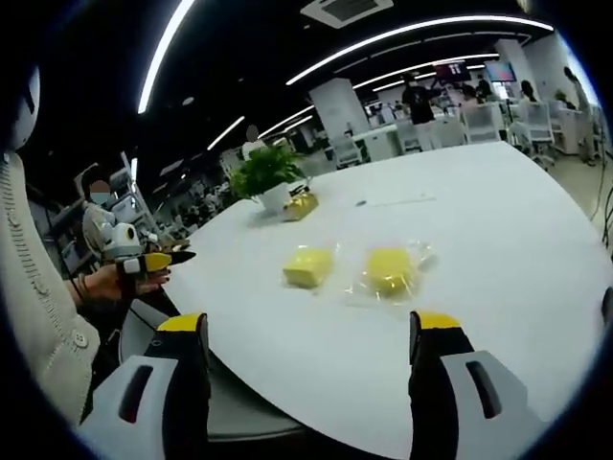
The yellow silicone block at (x=307, y=268) width? No need to be exact. Don't use digits.
Answer:
Ten centimetres
